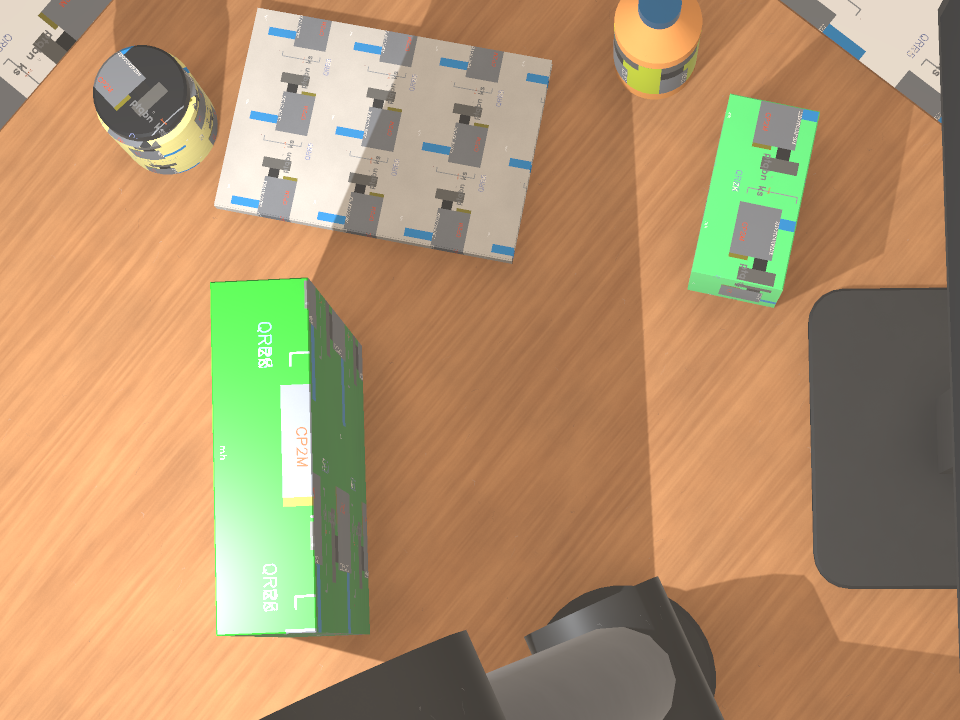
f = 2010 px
**Question:** What's the camera's distance to the bottle seen at (656, 45)?
**Answer:** Around 1.41 meters

**Question:** How far does the camera sit from the book seen at (384, 135)?
**Answer:** Around 1.51 meters

**Question:** depth check: the jar seen at (155, 109) vs the spot at pixel (306, 518), which is farther
**Answer:** The jar seen at (155, 109)

**Question:** Which of the two, the spot at pixel (522, 500) or the box seen at (287, 463), is further from the camera?
**Answer:** The spot at pixel (522, 500)

**Question:** Distance of the spot at pixel (258, 36) from the lens?
**Answer:** Around 1.53 meters

**Question:** How far is the spot at pixel (276, 189) from me, looking through this camera?
**Answer:** Around 1.51 meters

